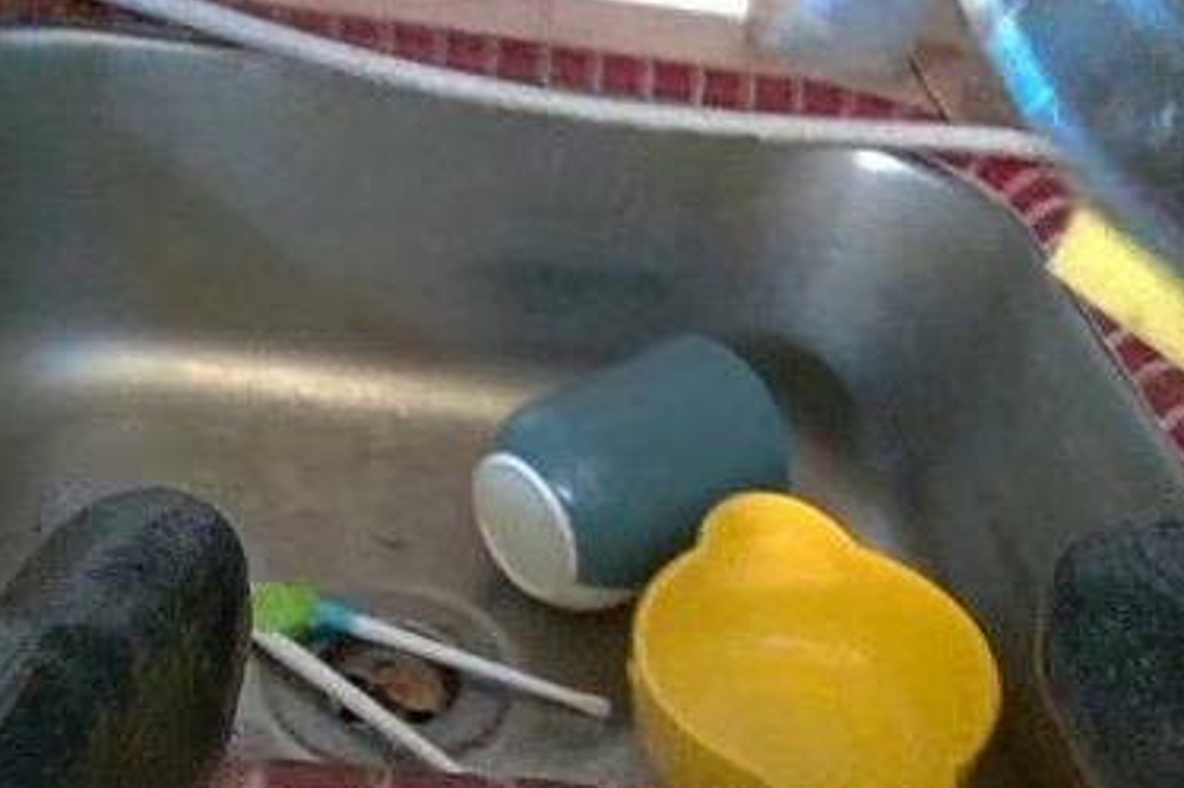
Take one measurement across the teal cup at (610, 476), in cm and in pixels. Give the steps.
Real span ~ 11.5 cm
Opposite edges: (497, 558), (755, 374)
Span in pixels = sqrt((755 - 497)**2 + (558 - 374)**2) = 317 px
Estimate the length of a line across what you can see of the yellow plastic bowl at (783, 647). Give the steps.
Real span ~ 10.9 cm
Opposite edges: (633, 635), (995, 666)
Span in pixels = sqrt((995 - 633)**2 + (666 - 635)**2) = 363 px
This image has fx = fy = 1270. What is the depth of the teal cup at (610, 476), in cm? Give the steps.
Depth = focal length * real span / span in pixels = 1270 * 11.5 / 317 = 46.1 cm
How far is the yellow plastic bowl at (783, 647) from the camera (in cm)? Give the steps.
Depth = focal length * real span / span in pixels = 1270 * 10.9 / 363 = 38.1 cm
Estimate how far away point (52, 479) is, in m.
0.479
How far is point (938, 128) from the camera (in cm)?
45.6
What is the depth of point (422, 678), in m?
0.442
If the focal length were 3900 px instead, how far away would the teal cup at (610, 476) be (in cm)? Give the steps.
Depth = focal length * real span / span in pixels = 3900 * 11.5 / 317 = 141.5 cm
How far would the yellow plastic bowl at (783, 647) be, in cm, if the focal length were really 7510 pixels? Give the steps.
Depth = focal length * real span / span in pixels = 7510 * 10.9 / 363 = 225.5 cm
